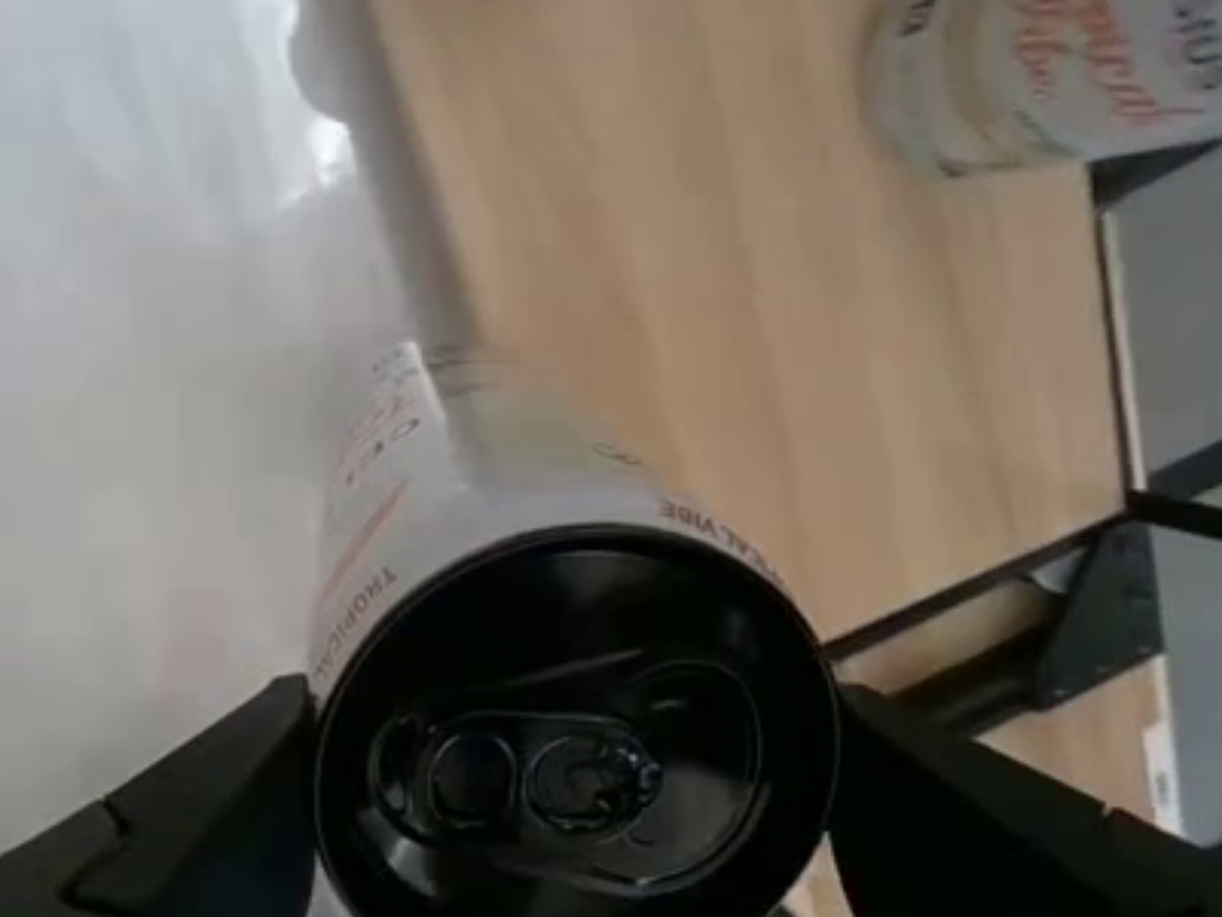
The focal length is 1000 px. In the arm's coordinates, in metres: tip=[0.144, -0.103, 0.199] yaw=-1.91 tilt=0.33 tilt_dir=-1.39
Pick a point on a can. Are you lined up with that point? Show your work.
Can: at (575, 689)
Spot straight below the gripper: (576, 723)
Gap right in the picture ≈ -0.004 m
Gap up in the picture ≈ 0.009 m
Picture right, in the arm's axes = (cos(yaw), sin(yaw)) = (cos(-1.91), sin(-1.91)) = (-0.333, -0.943)
Picture up, in the arm's axes = (-sin(yaw), cos(yaw)) = (0.943, -0.333)
Move = gap right · picture right + gap up · picture up = -0.004 · (-0.333, -0.943) + 0.009 · (0.943, -0.333) = (0.010, 0.001) m
Goal = tip + move = (0.144, -0.103) + (0.010, 0.001) = (0.154, -0.102) m
Distance to move = √(0.010² + 0.001²) = 0.010 m
Lined up (within 0.02 m)? 0.010 < 0.02, so yes
